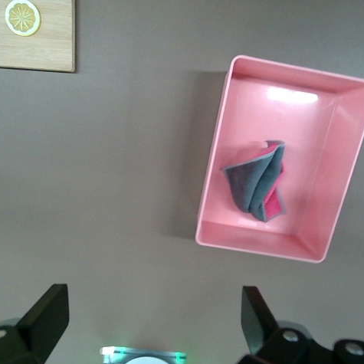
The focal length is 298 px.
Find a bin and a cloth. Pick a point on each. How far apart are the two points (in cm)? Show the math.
Bin: at (312, 123), depth ≈ 57.9 cm
Cloth: at (255, 181), depth ≈ 53.5 cm
Difference in the image plane ≈ 16.9 cm
Depth difference = 57.9 - 53.5 = 4.4 cm
Total distance = sqrt(difference in the image plane^2 + depth difference^2) = sqrt(16.9^2 + 4.4^2) = 17.5 cm
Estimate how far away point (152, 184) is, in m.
0.604
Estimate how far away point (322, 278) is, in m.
0.655
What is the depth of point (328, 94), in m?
0.567
